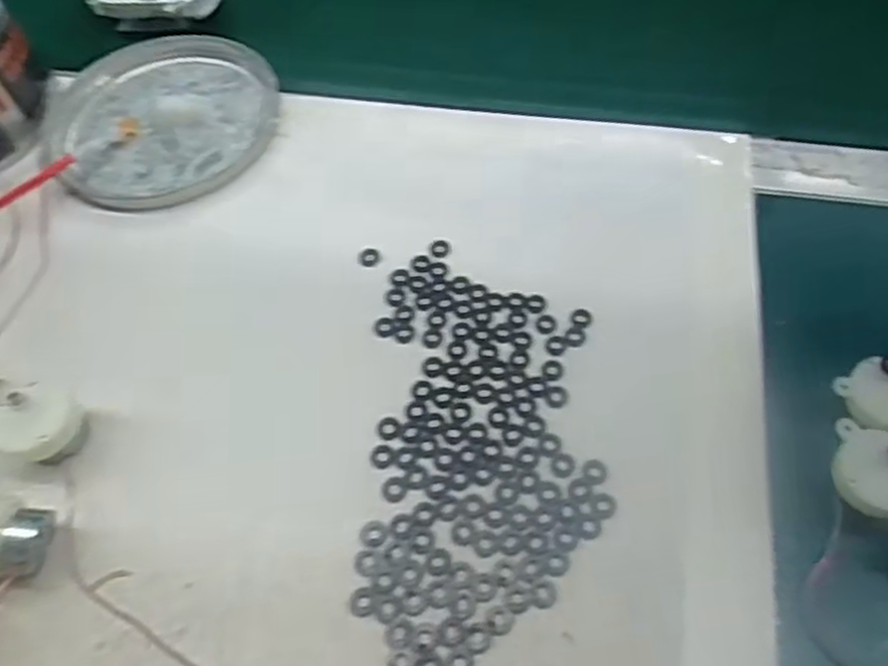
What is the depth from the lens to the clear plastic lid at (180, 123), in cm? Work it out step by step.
Edges: (45, 120), (279, 120)
Actual size across the view: about 13.9 cm
Size in pixels = 279 - 45 = 234 px
Focal length: about 760 px
Depth = focal length * actual size / size in pixels = 760 * 13.9 / 234 = 45.1 cm
